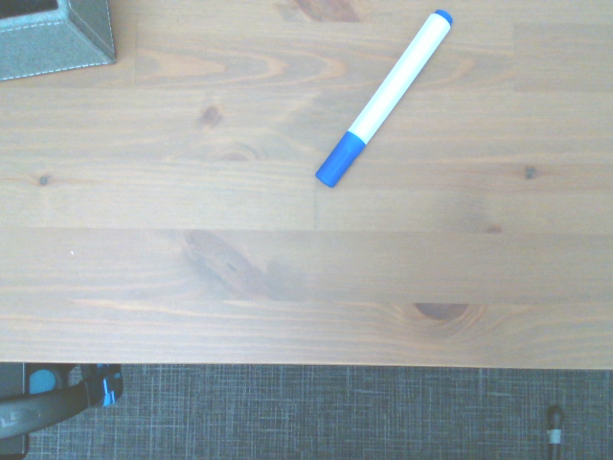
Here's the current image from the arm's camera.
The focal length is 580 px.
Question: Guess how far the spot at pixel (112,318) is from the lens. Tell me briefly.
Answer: Looking through the camera, the spot at pixel (112,318) is about 14.5 in away.

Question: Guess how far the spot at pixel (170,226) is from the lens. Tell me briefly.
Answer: Looking through the camera, the spot at pixel (170,226) is about 14.6 in away.

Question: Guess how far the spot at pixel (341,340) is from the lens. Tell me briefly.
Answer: Looking through the camera, the spot at pixel (341,340) is about 14.5 in away.

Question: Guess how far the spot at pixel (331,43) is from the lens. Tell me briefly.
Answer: Looking through the camera, the spot at pixel (331,43) is about 14.7 in away.

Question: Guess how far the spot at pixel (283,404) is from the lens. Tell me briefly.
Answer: Looking through the camera, the spot at pixel (283,404) is about 42.8 in away.

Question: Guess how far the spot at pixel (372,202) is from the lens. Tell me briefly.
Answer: Looking through the camera, the spot at pixel (372,202) is about 14.6 in away.

